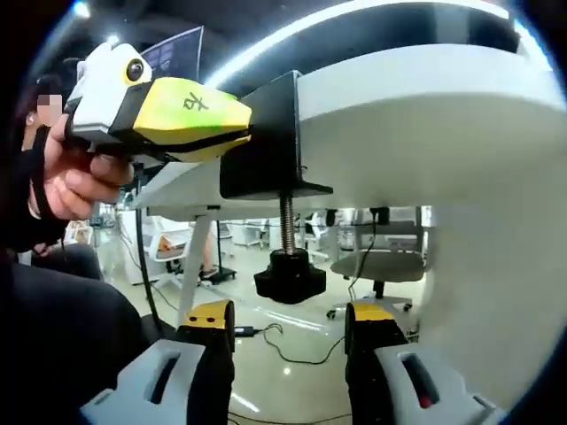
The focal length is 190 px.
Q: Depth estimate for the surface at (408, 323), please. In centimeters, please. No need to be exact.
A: ~82 cm.
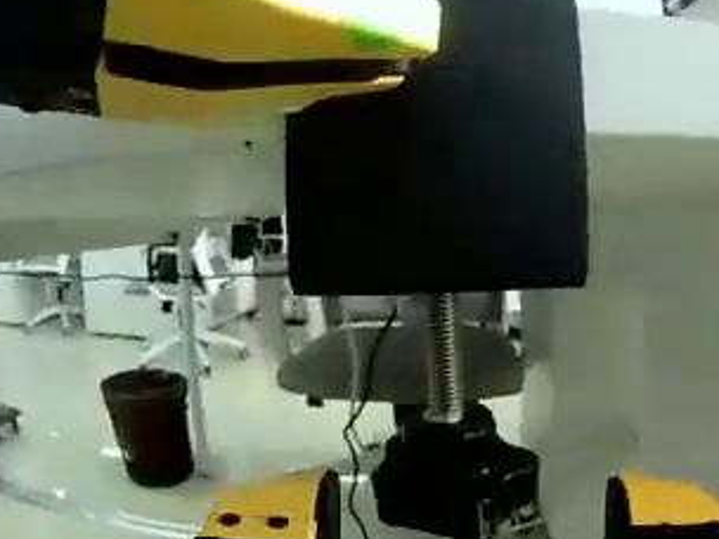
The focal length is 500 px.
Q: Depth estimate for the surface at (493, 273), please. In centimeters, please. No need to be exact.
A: ~7 cm.
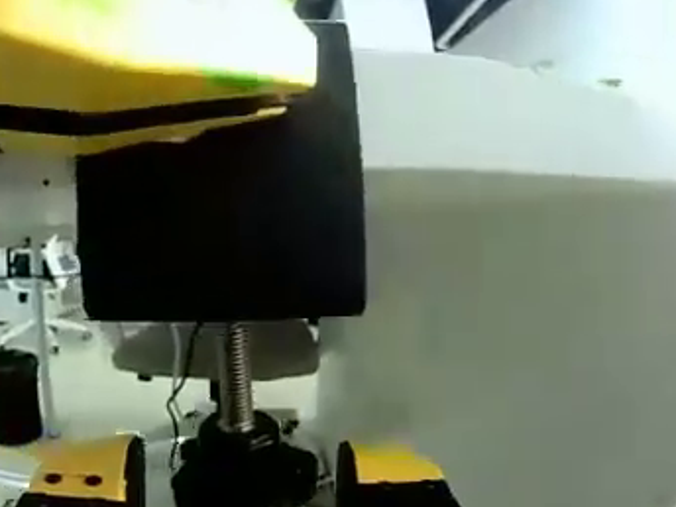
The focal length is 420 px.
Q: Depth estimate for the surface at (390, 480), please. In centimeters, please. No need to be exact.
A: ~8 cm.
